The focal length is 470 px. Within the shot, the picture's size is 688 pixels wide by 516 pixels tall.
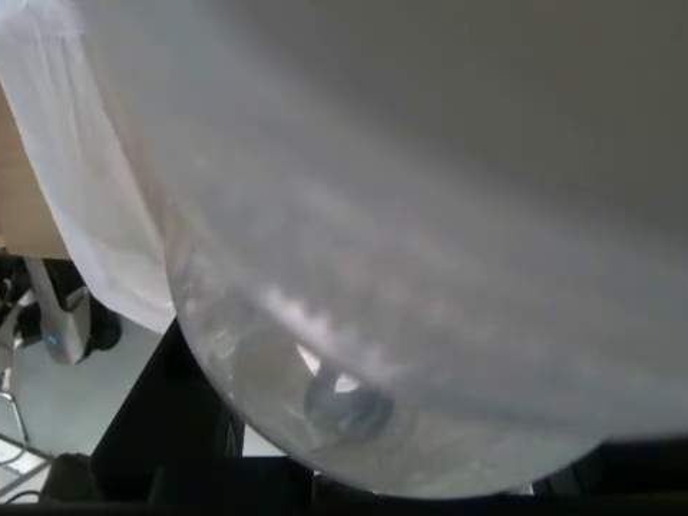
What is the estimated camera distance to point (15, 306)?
1.614 meters

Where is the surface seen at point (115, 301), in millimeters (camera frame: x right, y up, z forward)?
(-233, -44, 459)

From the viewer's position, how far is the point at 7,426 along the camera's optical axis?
2471 mm

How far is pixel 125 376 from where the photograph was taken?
179.1cm

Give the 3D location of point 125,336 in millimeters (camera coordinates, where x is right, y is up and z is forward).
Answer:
(-840, -299, 1733)

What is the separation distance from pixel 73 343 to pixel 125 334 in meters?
0.179

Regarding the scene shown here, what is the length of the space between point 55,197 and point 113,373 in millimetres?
1631

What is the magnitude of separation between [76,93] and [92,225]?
13.3 cm

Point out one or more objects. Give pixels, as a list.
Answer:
- bottle (443, 287)

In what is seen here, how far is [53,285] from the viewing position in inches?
61.47

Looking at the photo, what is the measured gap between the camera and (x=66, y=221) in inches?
17.06

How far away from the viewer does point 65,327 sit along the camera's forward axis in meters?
1.599

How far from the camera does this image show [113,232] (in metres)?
0.472

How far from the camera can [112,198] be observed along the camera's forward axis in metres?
0.475
